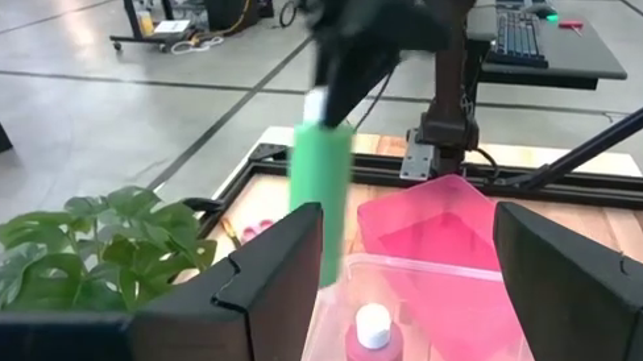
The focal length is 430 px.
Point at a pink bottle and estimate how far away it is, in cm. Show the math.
Position in the image: (374, 336)
Opposite edges: (345, 339), (402, 339)
Size in pixels = 402 − 345 = 57 px
Physical size ≈ 4.7 cm
Depth = focal length × physical size ÷ size in pixels = 430 × 4.7 ÷ 57 = 35.5 cm
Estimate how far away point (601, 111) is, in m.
2.90
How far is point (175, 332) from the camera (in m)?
0.04
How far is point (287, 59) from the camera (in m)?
3.92
